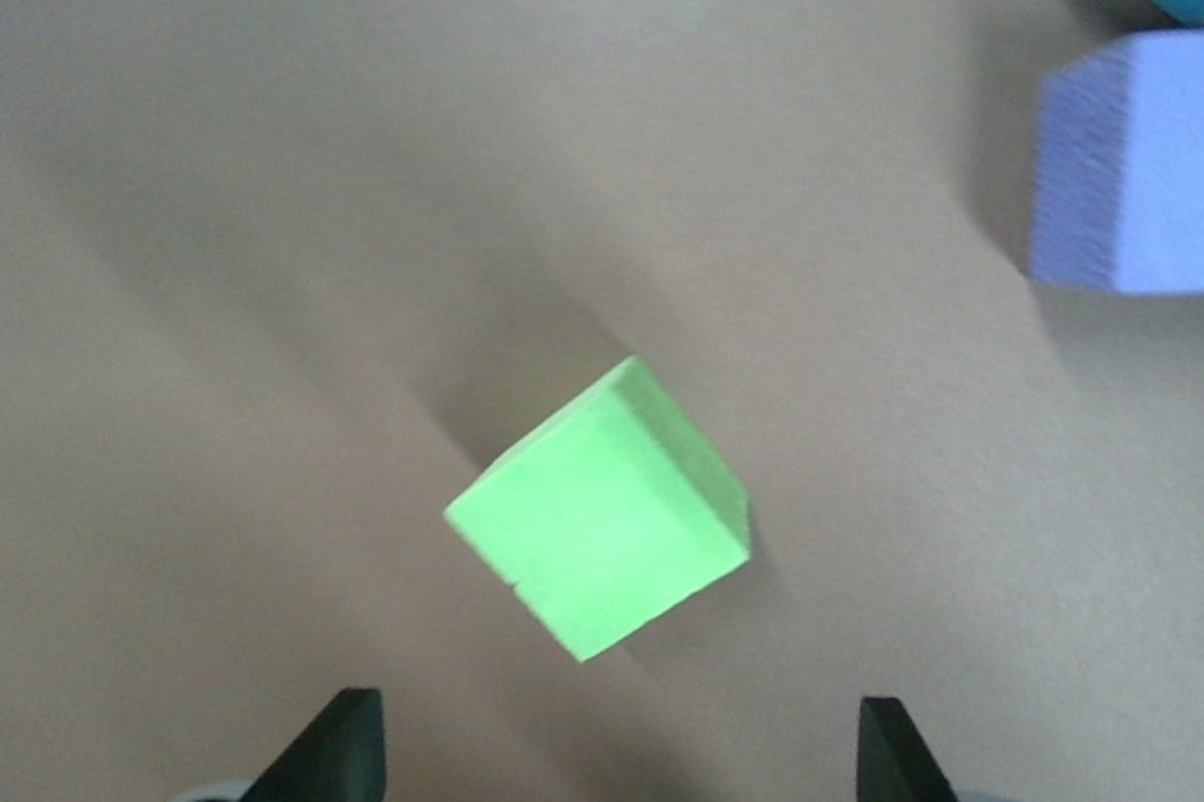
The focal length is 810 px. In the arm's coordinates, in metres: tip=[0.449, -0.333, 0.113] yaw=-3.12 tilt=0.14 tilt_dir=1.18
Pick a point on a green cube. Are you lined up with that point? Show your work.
Green cube: at (613, 511)
Spot straight below the gripper: (648, 605)
Offset right in the image ≈ -0.009 m
Offset up in the image ≈ 0.028 m
Image right, in the arm's axes = (cos(yaw), sin(yaw)) = (cos(-3.12), sin(-3.12)) = (-1.000, -0.022)
Image up, in the arm's axes = (-sin(yaw), cos(yaw)) = (0.022, -1.000)
Move = offset right × image right + offset up × image up = -0.009 × (-1.000, -0.022) + 0.028 × (0.022, -1.000) = (0.010, -0.028) m
New position = tip + move = (0.449, -0.333) + (0.010, -0.028) = (0.459, -0.361) m
Distance to move = √(0.010² + (-0.028)²) = 0.030 m
Lined up (within 0.02 m)? 0.030 ≥ 0.02, so no
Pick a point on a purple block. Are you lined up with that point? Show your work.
Purple block: at (1182, 140)
Spot straight below the gripper: (648, 605)
Offset right in the image ≈ 0.129 m
Offset up in the image ≈ 0.120 m
Image right, in the arm's axes = (cos(yaw), sin(yaw)) = (cos(-3.12), sin(-3.12)) = (-1.000, -0.022)
Image up, in the arm's axes = (-sin(yaw), cos(yaw)) = (0.022, -1.000)
Move = offset right × image right + offset up × image up = 0.129 × (-1.000, -0.022) + 0.120 × (0.022, -1.000) = (-0.126, -0.123) m
New position = tip + move = (0.449, -0.333) + (-0.126, -0.123) = (0.323, -0.456) m
Distance to move = √((-0.126)² + (-0.123)²) = 0.176 m
Lined up (within 0.02 m)? 0.176 ≥ 0.02, so no
